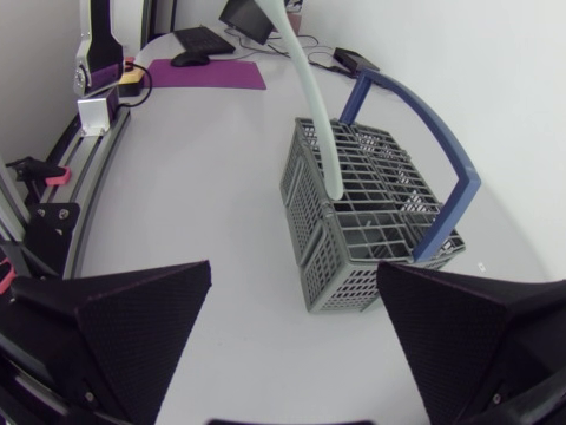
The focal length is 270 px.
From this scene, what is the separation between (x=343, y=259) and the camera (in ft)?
0.684

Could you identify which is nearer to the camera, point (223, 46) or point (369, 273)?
point (369, 273)

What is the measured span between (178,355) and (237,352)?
18.5 cm

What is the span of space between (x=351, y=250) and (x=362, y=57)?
1171mm

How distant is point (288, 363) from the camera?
24.4cm

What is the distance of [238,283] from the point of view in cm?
29.5

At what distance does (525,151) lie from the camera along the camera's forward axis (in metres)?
0.465

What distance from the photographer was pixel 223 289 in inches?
11.28

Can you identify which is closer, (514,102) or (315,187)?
(315,187)

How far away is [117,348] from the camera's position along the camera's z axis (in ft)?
0.160

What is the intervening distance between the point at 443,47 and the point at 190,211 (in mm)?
921

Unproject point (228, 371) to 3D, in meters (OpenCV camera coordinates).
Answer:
(-0.055, 0.156, 0.227)

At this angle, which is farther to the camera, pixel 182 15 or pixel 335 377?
pixel 182 15

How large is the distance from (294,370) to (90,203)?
31.9 centimetres

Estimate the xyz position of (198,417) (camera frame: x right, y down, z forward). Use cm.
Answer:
(-8.1, 19.1, 18.7)

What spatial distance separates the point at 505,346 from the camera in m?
0.037

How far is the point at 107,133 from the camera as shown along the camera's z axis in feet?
1.182
